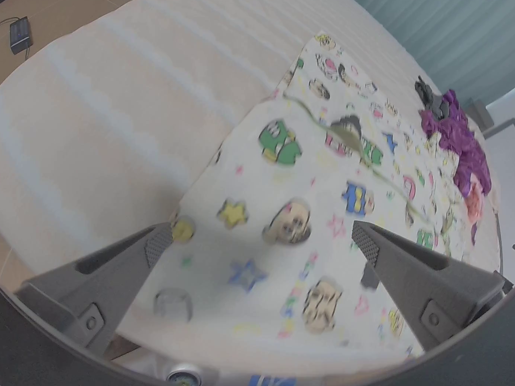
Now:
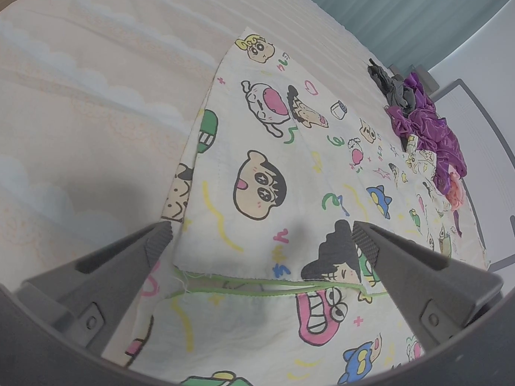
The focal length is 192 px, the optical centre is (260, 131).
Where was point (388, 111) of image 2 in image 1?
[420, 112]
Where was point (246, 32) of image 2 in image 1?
[320, 32]
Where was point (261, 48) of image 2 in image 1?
[327, 42]
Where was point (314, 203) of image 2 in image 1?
[343, 106]
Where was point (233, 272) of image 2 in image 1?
[304, 103]
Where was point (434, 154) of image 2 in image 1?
[457, 156]
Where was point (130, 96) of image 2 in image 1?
[270, 43]
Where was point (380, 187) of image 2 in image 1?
[390, 134]
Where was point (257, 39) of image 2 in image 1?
[326, 37]
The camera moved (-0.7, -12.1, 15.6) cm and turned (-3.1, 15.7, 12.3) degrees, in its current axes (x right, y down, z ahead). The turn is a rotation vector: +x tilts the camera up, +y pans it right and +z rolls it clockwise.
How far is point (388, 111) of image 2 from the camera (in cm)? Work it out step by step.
Same point in image 1: (420, 112)
Lens distortion: too large to triangulate
Depth by eye ≈ 43.2 cm
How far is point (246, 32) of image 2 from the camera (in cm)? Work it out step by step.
Same point in image 1: (320, 32)
Lens distortion: too large to triangulate
Depth by eye ≈ 22.0 cm
